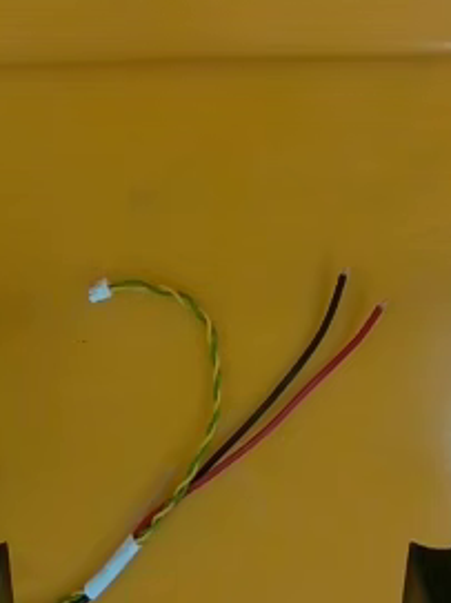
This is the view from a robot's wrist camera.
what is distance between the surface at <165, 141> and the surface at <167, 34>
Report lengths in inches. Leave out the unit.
2.9

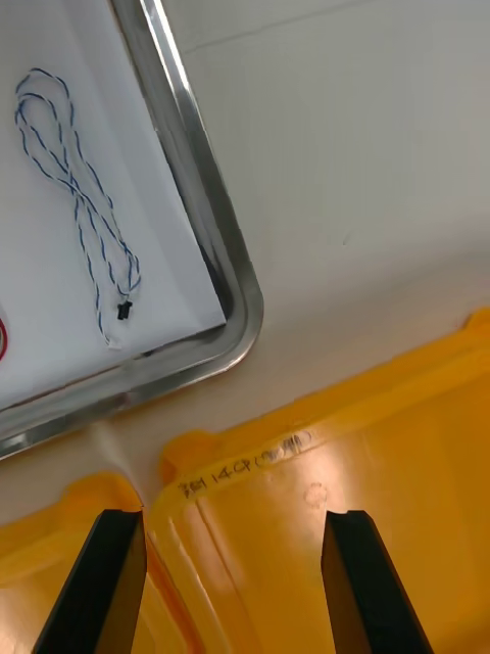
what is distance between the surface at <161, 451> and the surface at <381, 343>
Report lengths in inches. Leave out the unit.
6.9

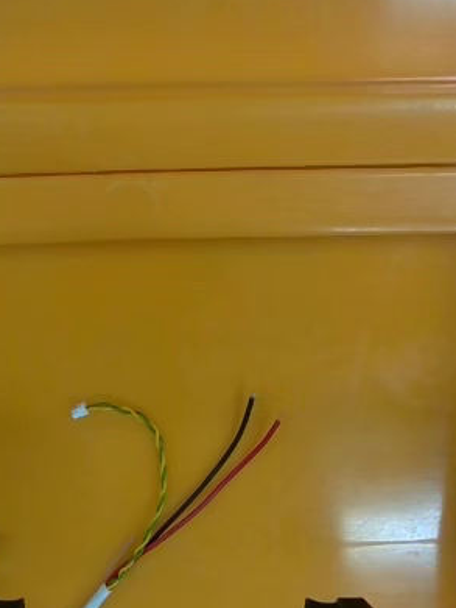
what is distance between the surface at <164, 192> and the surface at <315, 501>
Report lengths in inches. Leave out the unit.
6.1

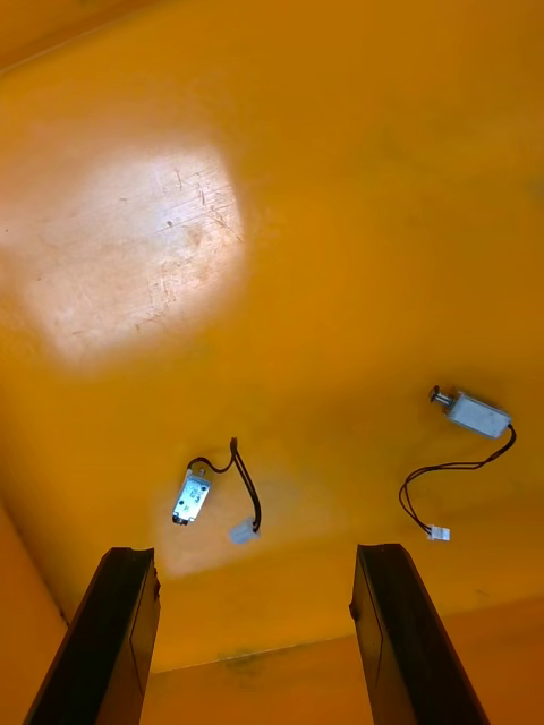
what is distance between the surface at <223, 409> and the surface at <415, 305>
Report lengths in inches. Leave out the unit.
3.3

